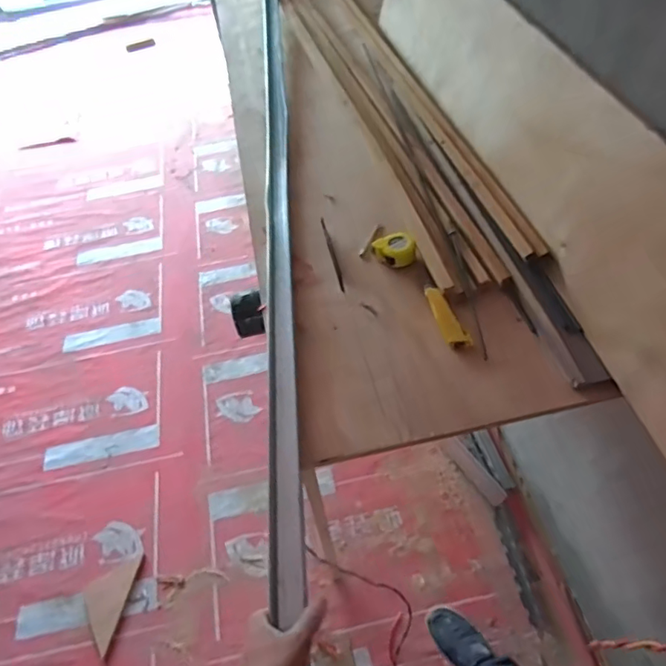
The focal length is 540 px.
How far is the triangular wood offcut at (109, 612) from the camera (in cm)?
155.7
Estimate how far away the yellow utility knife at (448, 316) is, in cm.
97.2
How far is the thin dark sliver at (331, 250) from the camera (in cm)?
111.7
